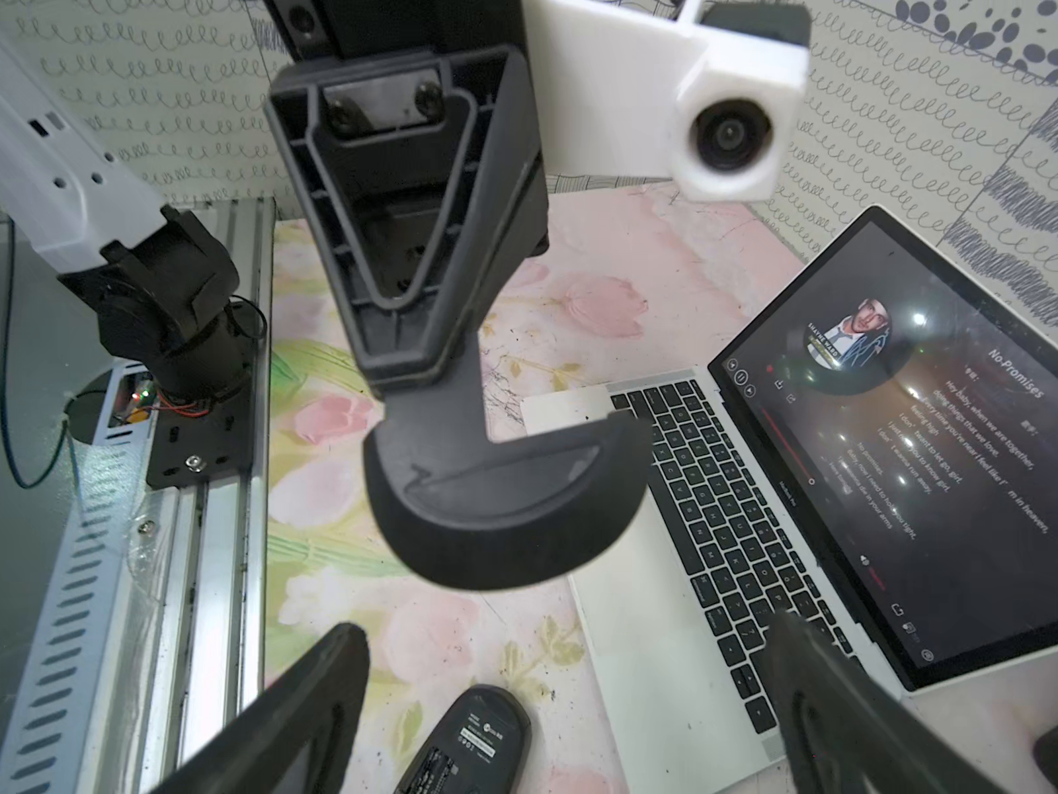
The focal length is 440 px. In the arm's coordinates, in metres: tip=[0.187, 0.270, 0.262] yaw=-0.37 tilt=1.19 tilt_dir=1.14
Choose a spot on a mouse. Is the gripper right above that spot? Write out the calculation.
Mouse: at (463, 742)
Spot straight below the gripper: (565, 641)
Error right in the image ≈ -0.025 m
Error up in the image ≈ 0.001 m
Image right, in the arm's axes = (cos(yaw), sin(yaw)) = (cos(-0.37), sin(-0.37)) = (0.932, -0.362)
Image up, in the arm's axes = (-sin(yaw), cos(yaw)) = (0.362, 0.932)
Move = error right · image right + error up · image up = -0.025 · (0.932, -0.362) + 0.001 · (0.362, 0.932) = (-0.023, 0.010) m
Target = tip + move = (0.187, 0.270) + (-0.023, 0.010) = (0.164, 0.280) m
Distance to move = √((-0.023)² + 0.010²) = 0.025 m
Lined up (within 0.02 m)? 0.025 ≥ 0.02, so no
